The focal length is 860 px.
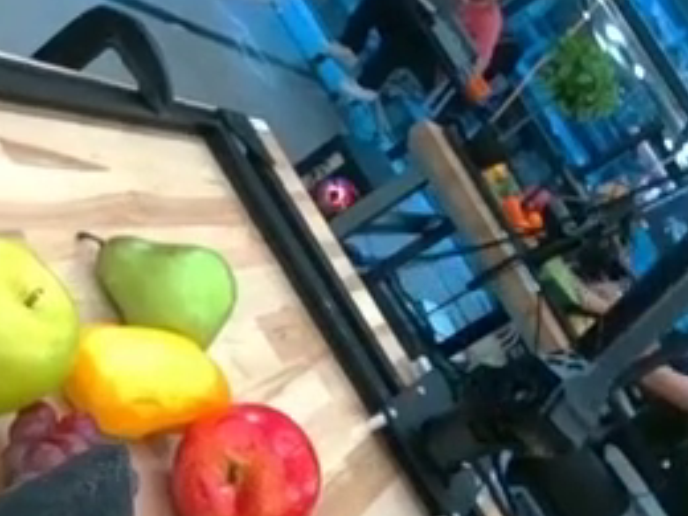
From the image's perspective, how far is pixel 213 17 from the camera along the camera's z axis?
4.061 m

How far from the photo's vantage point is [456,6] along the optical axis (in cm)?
402.3

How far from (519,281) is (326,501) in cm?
143.4

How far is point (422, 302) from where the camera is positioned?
9.865 feet

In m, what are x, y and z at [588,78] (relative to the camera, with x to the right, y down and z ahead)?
(0.700, -0.510, 2.504)

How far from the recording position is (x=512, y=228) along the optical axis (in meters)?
2.145

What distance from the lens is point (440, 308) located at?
2.997m

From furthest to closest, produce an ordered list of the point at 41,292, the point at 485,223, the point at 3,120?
1. the point at 485,223
2. the point at 3,120
3. the point at 41,292

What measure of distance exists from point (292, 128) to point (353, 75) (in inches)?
20.33

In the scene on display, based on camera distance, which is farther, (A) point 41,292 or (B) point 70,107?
(B) point 70,107

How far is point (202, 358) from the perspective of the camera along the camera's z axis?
48.3cm

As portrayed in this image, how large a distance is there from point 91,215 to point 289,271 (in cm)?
26.8

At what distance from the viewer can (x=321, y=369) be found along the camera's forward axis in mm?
741

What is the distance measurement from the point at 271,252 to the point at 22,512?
714 millimetres

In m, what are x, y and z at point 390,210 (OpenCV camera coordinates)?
(0.127, -0.126, 2.376)

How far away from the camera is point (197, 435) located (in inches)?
17.88

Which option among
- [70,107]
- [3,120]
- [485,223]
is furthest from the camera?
[485,223]

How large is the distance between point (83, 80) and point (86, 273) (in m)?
0.186

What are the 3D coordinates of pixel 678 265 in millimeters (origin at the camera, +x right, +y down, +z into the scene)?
(281, 7, 722)

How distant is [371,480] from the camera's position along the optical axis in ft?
2.268

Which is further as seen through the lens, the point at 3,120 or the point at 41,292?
the point at 3,120

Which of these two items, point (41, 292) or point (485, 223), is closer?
point (41, 292)

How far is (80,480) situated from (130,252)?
446 millimetres
